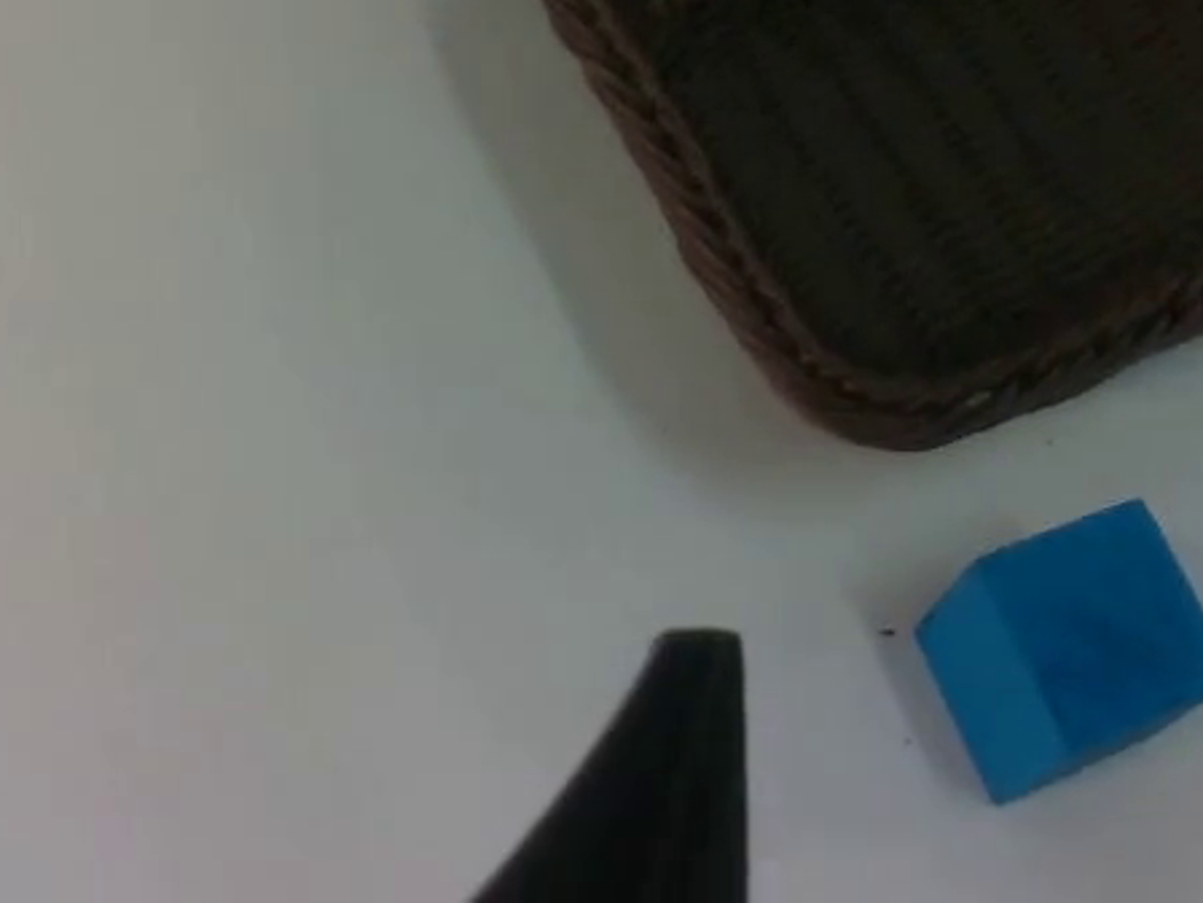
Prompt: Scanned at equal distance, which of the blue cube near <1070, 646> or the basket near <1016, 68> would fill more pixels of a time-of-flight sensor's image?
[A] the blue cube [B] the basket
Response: B

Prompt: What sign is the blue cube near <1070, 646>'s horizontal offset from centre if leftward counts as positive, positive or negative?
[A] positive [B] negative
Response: B

